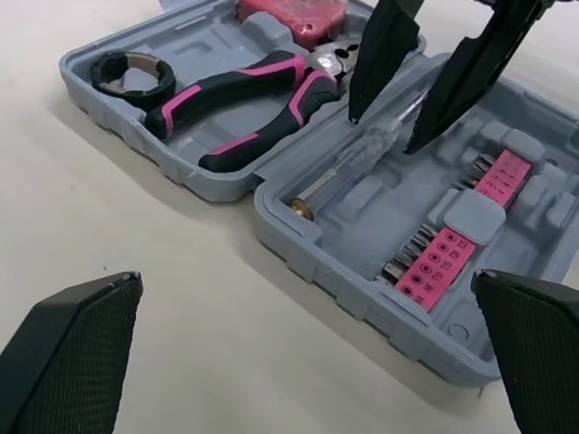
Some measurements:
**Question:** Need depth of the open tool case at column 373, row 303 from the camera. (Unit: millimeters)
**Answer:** Maybe 177 millimeters.

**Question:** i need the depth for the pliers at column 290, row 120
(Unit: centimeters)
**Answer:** I'd estimate 24.2 centimeters.

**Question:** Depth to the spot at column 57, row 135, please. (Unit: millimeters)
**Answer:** Maybe 223 millimeters.

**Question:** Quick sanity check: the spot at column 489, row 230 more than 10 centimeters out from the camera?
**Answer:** Yes.

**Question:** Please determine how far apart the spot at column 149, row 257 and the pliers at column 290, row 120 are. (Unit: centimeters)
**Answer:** Straight line: 9.8 centimeters.

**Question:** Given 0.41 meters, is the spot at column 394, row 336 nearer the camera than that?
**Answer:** Yes.

